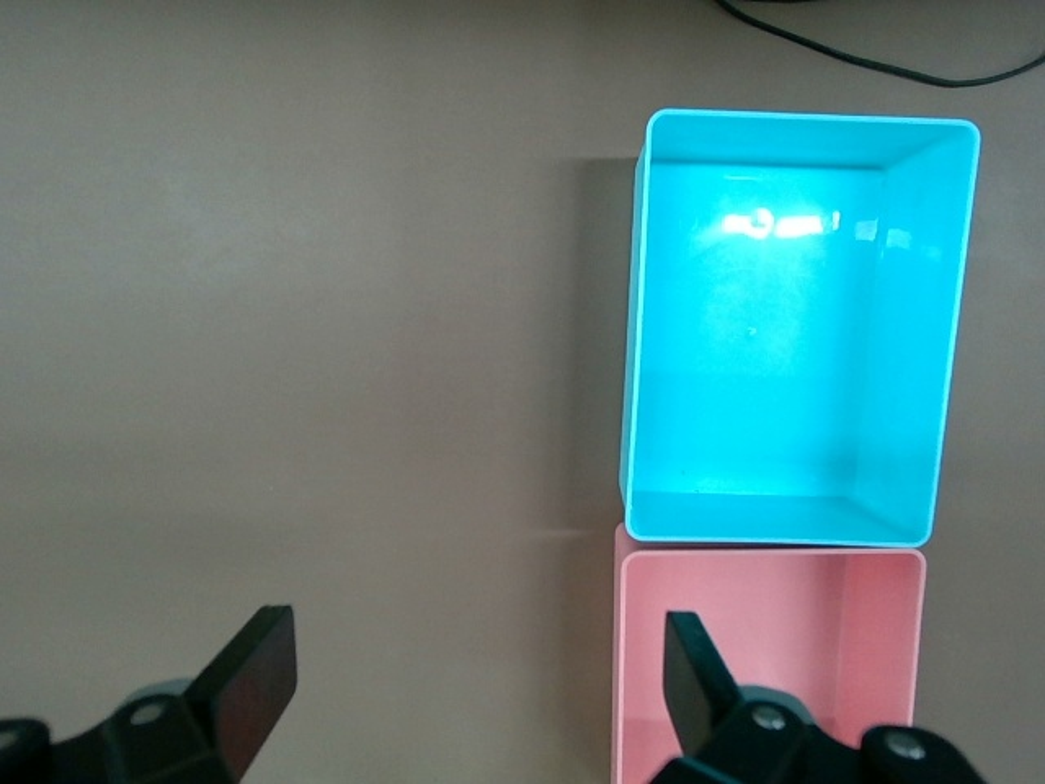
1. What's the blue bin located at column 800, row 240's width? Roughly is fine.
My estimate is 10 inches.
